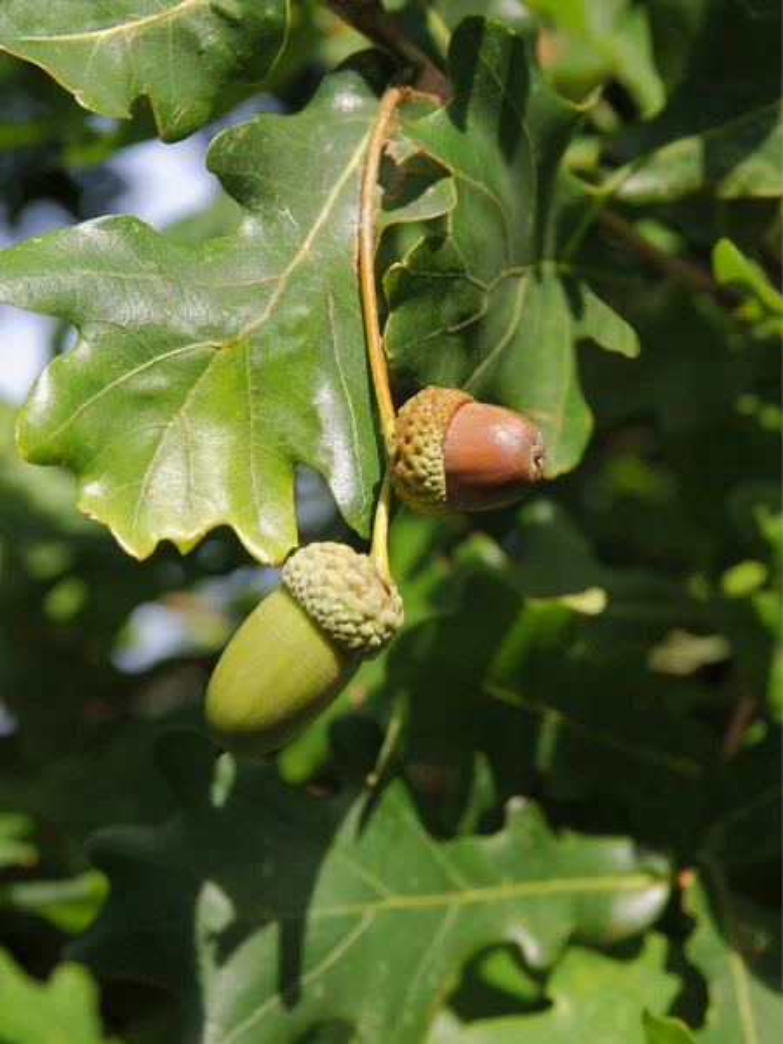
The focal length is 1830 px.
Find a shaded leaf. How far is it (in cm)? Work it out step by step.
Position in the image: (500, 249)
Endpoints: (479, 20), (552, 472)
Span in pixels = sqrt((552 - 479)^2 + (472 - 20)^2) = 458 px
Real span ≈ 6.5 cm
Distance from the camera = focal length * real span / span in pixels = 1830 * 6.5 / 458 = 26.0 cm
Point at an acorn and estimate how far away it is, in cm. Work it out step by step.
Position in the image: (300, 648)
Endpoints: (218, 745), (373, 562)
Span in pixels = sqrt((373 - 218)^2 + (745 - 562)^2) = 240 px
Real span ≈ 2.9 cm
Distance from the camera = focal length * real span / span in pixels = 1830 * 2.9 / 240 = 22.1 cm
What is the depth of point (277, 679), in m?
0.223
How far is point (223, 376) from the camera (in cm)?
23.9
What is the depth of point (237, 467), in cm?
23.8
